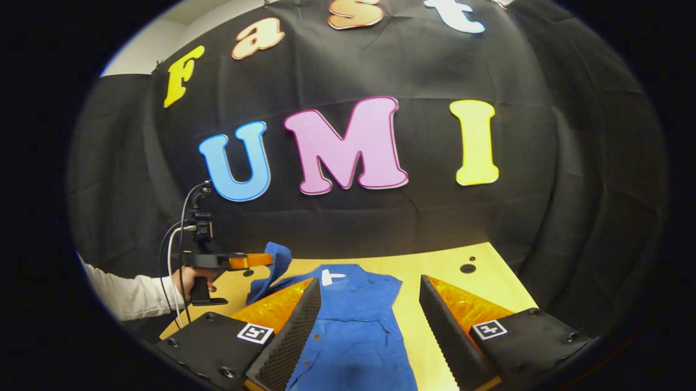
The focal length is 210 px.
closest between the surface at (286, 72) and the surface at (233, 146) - The surface at (286, 72)
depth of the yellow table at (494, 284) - 45 centimeters
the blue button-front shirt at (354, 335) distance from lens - 39 centimeters
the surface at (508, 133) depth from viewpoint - 51 centimeters
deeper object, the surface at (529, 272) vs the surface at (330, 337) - The surface at (529, 272)
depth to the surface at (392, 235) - 72 centimeters
